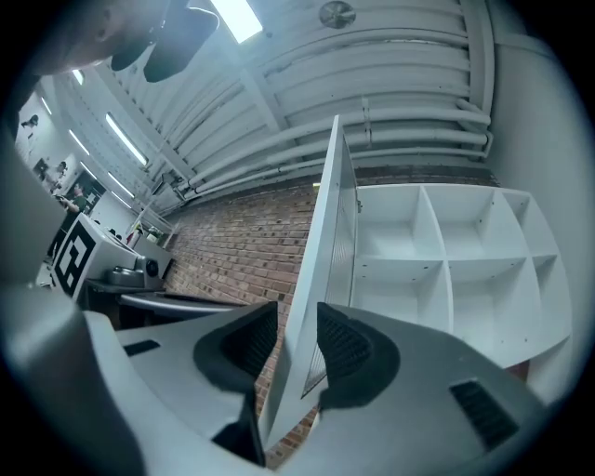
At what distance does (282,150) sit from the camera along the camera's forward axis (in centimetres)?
126.7

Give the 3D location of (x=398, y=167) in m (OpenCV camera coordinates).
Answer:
(0.775, -0.533, 0.883)

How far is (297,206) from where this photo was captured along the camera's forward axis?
1.056 m

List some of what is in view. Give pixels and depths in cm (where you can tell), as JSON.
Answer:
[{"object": "shelves", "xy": [445, 265]}, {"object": "cabinet door", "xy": [327, 222], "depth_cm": 14.3}]

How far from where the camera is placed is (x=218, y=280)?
958 mm

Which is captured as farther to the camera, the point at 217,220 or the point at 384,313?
the point at 217,220

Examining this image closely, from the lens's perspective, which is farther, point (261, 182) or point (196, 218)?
point (196, 218)

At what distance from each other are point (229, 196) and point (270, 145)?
97.1cm

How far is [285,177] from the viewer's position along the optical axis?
1352mm

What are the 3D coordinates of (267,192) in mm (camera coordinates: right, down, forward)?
(-302, -435, 1338)

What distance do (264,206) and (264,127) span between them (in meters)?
0.855

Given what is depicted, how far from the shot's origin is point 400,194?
474 millimetres

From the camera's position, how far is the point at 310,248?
0.127 metres

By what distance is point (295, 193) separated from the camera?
1.153 meters

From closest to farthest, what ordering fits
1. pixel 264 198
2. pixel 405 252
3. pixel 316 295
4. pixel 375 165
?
pixel 316 295
pixel 405 252
pixel 375 165
pixel 264 198

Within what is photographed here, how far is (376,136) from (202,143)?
6.693 ft

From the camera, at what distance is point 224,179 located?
4.780 ft

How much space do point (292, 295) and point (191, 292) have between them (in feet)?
3.135
